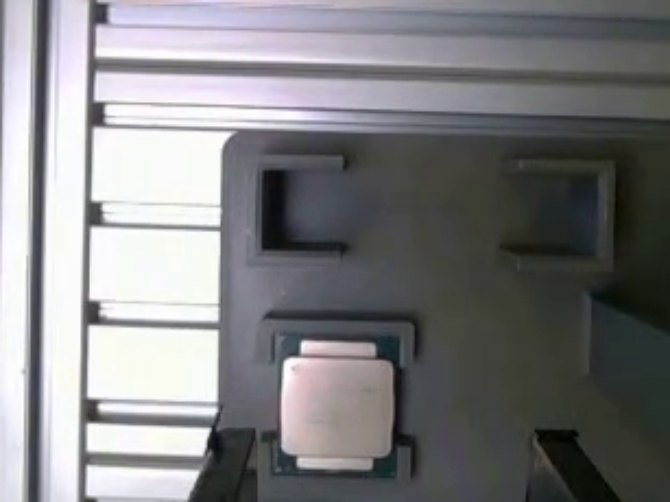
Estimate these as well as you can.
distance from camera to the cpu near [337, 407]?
approx. 0.33 metres
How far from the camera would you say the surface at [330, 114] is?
approx. 0.34 metres
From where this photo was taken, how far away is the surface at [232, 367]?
approx. 0.34 metres
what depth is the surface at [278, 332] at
approx. 0.33 metres
